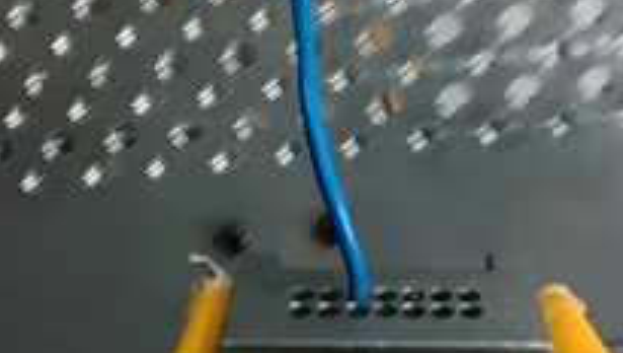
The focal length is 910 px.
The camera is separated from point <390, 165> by 266 millimetres.
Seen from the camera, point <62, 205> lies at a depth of 286 millimetres.
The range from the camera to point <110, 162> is 280 millimetres.
